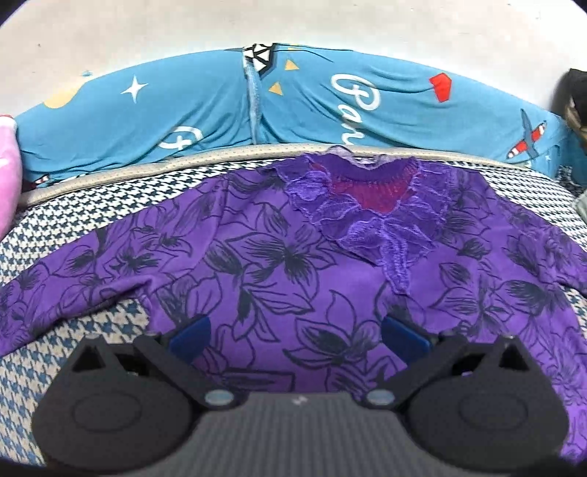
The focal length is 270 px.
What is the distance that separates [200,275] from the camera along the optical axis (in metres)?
0.23

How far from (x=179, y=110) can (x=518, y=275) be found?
51.9 centimetres

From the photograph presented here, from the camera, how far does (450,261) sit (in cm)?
26.2

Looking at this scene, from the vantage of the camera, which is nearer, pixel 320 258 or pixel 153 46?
pixel 320 258

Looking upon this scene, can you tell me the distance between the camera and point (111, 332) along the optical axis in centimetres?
20.5

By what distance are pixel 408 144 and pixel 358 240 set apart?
0.886ft

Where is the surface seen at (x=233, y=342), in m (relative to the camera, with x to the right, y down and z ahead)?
(-0.053, 0.070, 0.204)

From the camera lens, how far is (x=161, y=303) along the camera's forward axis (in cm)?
20.3

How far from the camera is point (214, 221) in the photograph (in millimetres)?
276

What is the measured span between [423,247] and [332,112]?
0.26 meters

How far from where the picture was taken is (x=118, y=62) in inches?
13.45

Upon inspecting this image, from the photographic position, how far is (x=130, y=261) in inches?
9.67

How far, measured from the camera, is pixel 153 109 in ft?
1.14

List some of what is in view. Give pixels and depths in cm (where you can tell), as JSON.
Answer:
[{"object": "blue sheet", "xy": [183, 110], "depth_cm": 36.1}, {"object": "houndstooth cover", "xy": [44, 367]}]

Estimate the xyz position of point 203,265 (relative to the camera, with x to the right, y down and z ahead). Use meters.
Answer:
(-0.089, 0.011, 0.243)

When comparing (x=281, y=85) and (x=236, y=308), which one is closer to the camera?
(x=236, y=308)

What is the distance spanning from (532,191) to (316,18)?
54.8 cm

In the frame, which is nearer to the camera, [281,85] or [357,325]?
[357,325]
